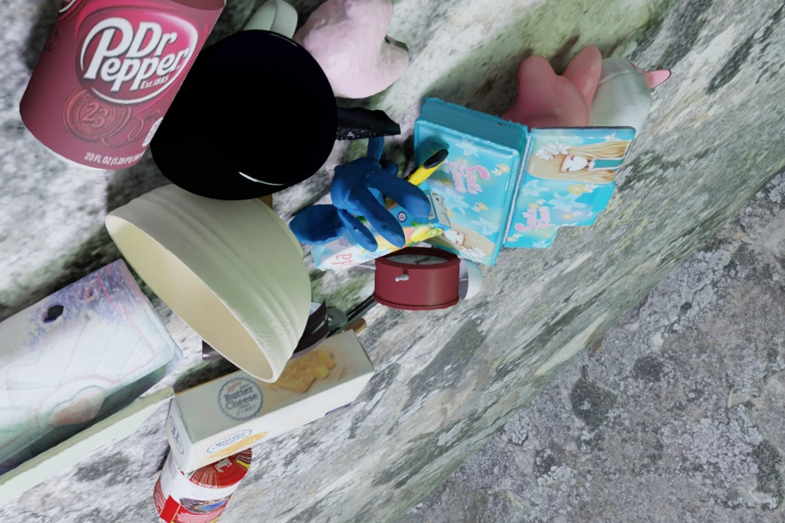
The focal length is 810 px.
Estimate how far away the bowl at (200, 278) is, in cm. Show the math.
Endpoints: (109, 212), (282, 371)
Physical span: about 15.5 cm
Span in the image = sqrt((282 - 109)^2 + (371 - 212)^2) = 235 px
Distance from the camera = focal length * physical span / span in the image = 810 * 15.5 / 235 = 53.4 cm
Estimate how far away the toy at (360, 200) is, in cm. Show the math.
Endpoints: (302, 243), (393, 166)
Physical span: about 9.5 cm
Span in the image = sqrt((393 - 302)^2 + (243 - 166)^2) = 119 px
Distance from the camera = focal length * physical span / span in the image = 810 * 9.5 / 119 = 64.7 cm
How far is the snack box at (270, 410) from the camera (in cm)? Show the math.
Endpoints: (167, 441), (369, 357)
Physical span: about 23.1 cm
Span in the image = sqrt((369 - 167)^2 + (441 - 357)^2) = 219 px
Distance from the camera = focal length * physical span / span in the image = 810 * 23.1 / 219 = 85.4 cm
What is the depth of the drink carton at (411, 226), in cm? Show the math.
Endpoints: (315, 267), (443, 205)
Physical span: about 12.7 cm
Span in the image = sqrt((443 - 315)^2 + (267 - 205)^2) = 142 px
Distance from the camera = focal length * physical span / span in the image = 810 * 12.7 / 142 = 72.4 cm
